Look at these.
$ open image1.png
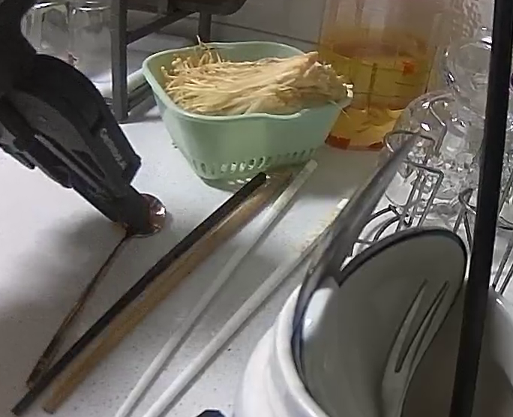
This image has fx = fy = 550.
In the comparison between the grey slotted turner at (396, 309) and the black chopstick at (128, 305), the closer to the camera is the grey slotted turner.
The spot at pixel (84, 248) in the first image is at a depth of 340 mm.
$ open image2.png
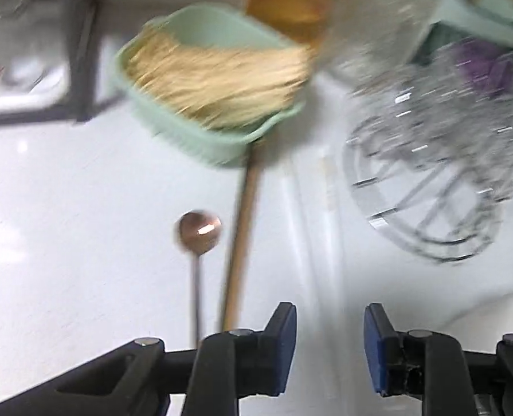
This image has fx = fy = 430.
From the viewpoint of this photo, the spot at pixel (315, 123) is 408 mm away.
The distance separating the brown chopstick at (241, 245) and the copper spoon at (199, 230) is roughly 33 mm.
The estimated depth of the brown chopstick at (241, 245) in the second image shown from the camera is 323 mm.
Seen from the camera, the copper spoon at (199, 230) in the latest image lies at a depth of 321 mm.
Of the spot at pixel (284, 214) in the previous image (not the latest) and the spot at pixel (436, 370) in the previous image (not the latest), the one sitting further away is the spot at pixel (284, 214) in the previous image (not the latest).
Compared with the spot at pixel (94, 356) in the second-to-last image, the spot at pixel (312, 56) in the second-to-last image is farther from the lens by 90 mm.
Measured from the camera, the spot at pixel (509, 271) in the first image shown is 338 mm away.
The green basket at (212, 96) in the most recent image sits 322 mm from the camera.
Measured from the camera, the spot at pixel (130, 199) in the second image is 325 mm away.
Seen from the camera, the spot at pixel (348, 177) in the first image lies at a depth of 425 mm.
